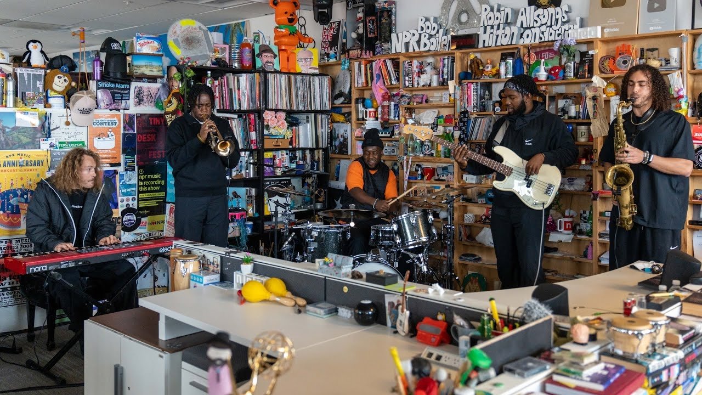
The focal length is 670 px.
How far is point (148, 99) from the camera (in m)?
5.445
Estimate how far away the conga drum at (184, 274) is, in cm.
331.8
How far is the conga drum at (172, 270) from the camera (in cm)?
340.0
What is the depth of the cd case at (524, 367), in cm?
175.9
